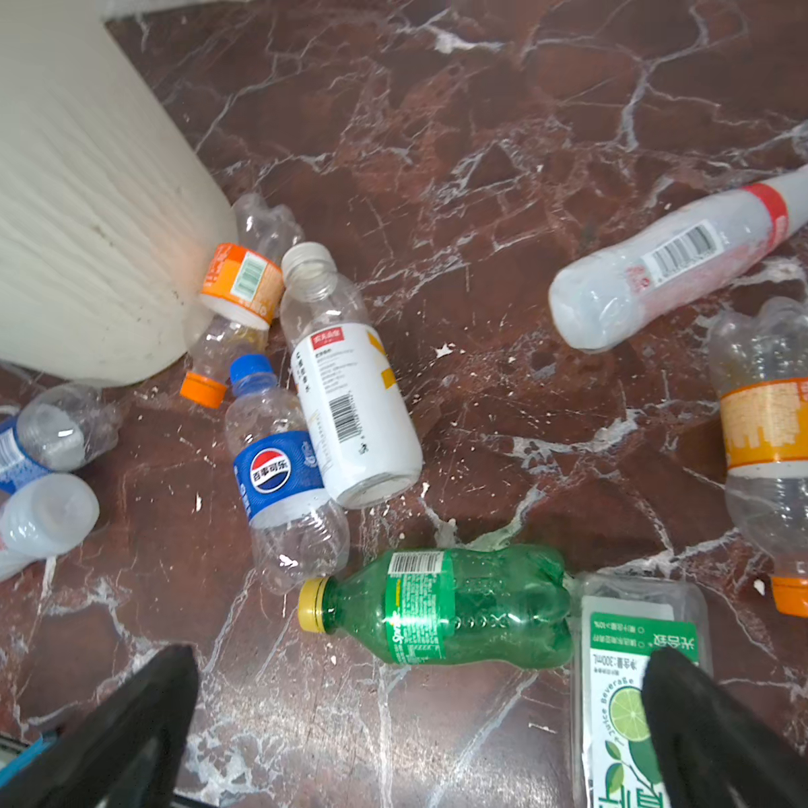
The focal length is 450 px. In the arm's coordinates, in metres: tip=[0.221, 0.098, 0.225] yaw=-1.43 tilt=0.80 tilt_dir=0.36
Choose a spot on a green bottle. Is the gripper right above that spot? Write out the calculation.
Green bottle: pixel (455, 605)
Spot straight below the gripper: (483, 603)
Error right in the image ≈ -0.015 m
Error up in the image ≈ -0.002 m
Image right, in the arm's axes = (cos(yaw), sin(yaw)) = (cos(-1.43), sin(-1.43)) = (0.140, -0.990)
Image up, in the arm's axes = (-sin(yaw), cos(yaw)) = (0.990, 0.140)
Move = error right × image right + error up × image up = -0.015 × (0.140, -0.990) + (-0.002) × (0.990, 0.140) = (-0.004, 0.015) m
Target = tip + move = (0.221, 0.098) + (-0.004, 0.015) = (0.217, 0.113) m
Distance to move = √((-0.004)² + 0.015²) = 0.016 m
Lined up (within 0.02 m)? 0.016 < 0.02, so yes
